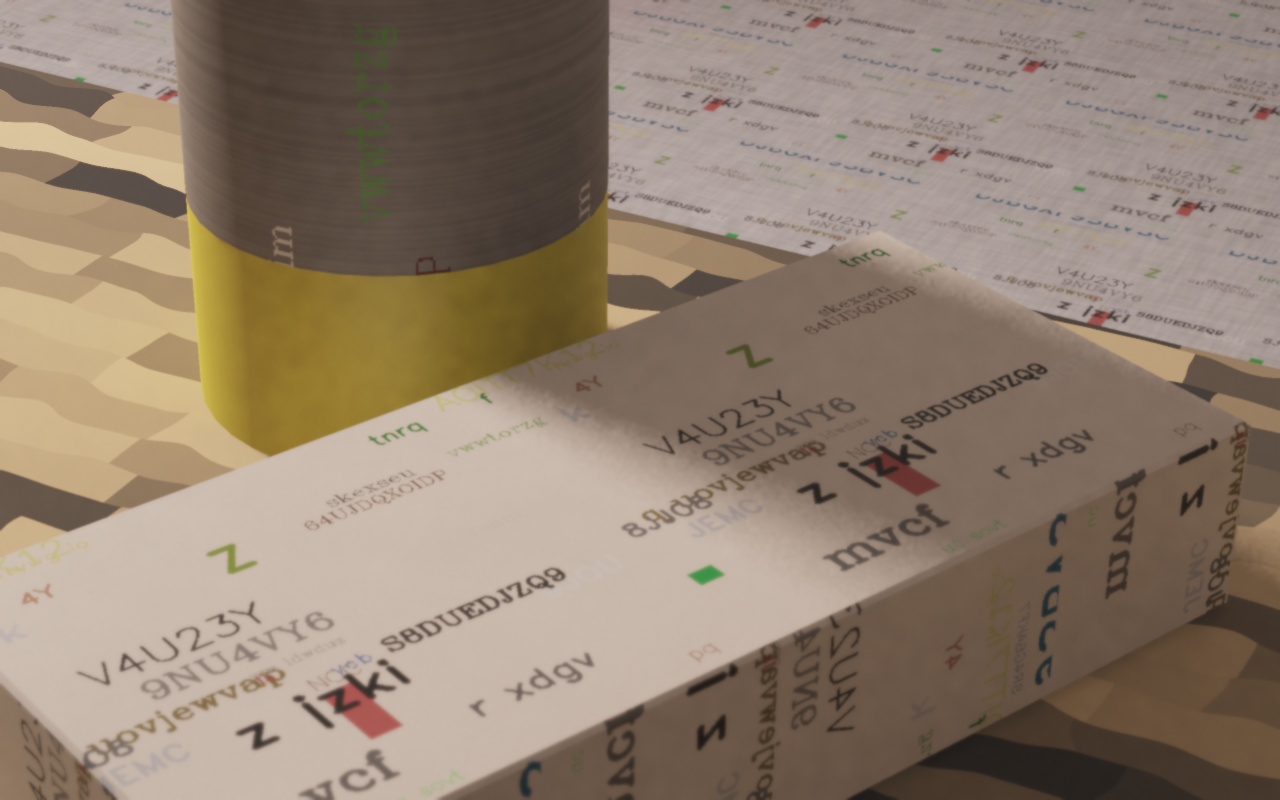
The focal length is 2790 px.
In this image, the depth of pixel (1001, 209) is roughly 2077 mm.
Pixel (21, 341) sits 534 mm from the camera.
Weighing pixel (512, 23) against pixel (100, 709) for camera distance, the nearer is pixel (100, 709).
